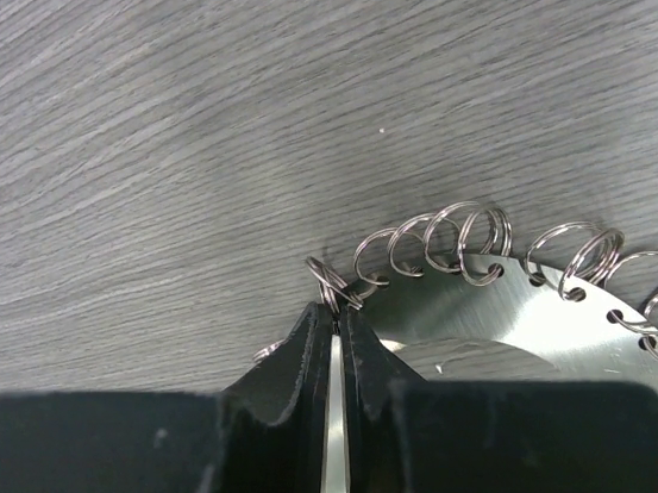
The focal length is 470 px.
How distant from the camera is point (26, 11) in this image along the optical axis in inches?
6.43

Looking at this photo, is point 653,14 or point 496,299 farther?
point 496,299

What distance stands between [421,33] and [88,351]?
0.180 m

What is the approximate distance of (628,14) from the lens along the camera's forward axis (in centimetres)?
11.0

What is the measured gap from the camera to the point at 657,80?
11.1 cm

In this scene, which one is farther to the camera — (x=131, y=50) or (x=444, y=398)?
(x=131, y=50)

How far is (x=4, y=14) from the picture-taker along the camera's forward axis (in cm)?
16.7

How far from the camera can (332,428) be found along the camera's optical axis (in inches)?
6.45

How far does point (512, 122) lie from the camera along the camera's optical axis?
0.407 feet

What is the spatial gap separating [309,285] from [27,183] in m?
0.120

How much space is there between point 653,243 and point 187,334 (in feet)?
0.516

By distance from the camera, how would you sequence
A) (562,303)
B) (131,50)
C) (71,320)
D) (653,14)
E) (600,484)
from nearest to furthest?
(600,484) → (653,14) → (562,303) → (131,50) → (71,320)

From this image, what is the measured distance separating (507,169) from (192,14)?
0.105m

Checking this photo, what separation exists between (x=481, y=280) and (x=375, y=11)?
0.267ft

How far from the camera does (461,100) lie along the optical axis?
4.99 inches

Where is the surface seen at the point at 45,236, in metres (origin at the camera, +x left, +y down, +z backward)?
(0.113, -0.004, -0.190)

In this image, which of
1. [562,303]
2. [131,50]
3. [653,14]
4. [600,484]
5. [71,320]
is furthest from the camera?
[71,320]

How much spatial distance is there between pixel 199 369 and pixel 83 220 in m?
0.072

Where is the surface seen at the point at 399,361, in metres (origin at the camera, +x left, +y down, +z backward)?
(-0.015, 0.024, -0.097)

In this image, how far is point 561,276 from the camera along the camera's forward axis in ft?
0.426

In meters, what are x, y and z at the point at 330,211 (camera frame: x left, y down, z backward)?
(0.000, -0.011, -0.148)

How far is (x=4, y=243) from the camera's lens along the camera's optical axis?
0.199 meters

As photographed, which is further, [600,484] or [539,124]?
[539,124]
